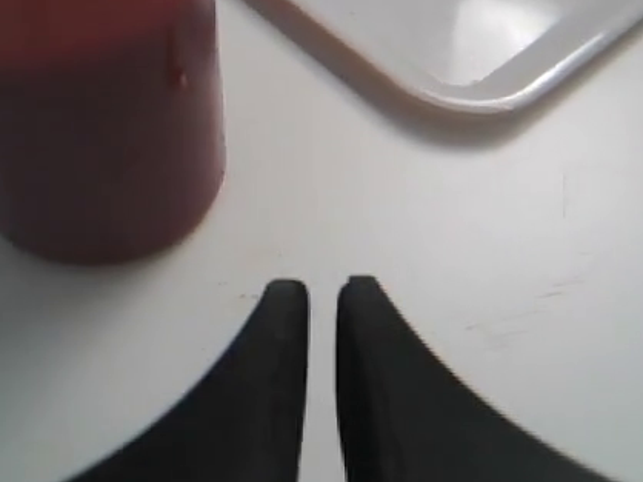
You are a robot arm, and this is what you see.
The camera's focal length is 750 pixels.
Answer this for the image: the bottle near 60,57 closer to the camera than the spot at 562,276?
yes
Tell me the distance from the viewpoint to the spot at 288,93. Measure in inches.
Close to 9.3 in.
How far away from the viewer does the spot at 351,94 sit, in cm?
That's 23.8 cm.
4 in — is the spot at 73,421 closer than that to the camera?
no
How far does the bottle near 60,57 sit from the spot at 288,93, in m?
Straight line: 0.111 m.
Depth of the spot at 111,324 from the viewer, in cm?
It's roughly 19.2 cm from the lens.
